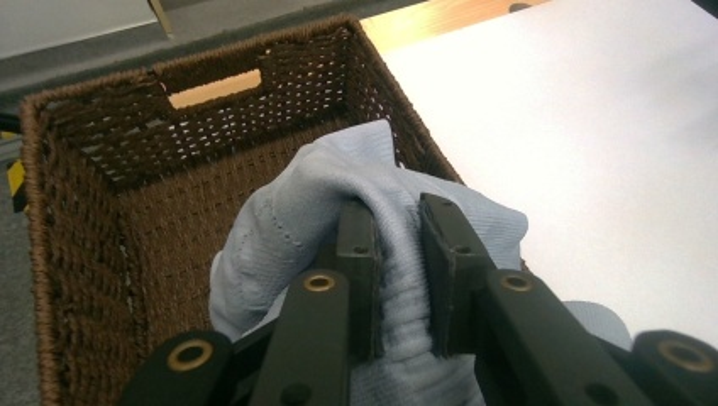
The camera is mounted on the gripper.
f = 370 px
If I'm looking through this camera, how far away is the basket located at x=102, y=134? 30.2cm
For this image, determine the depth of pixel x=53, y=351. 18.8cm
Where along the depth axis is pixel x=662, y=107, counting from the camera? 46.8cm
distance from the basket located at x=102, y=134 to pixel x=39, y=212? 10.6cm
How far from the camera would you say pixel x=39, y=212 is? 22.0cm
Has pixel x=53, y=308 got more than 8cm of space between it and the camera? yes
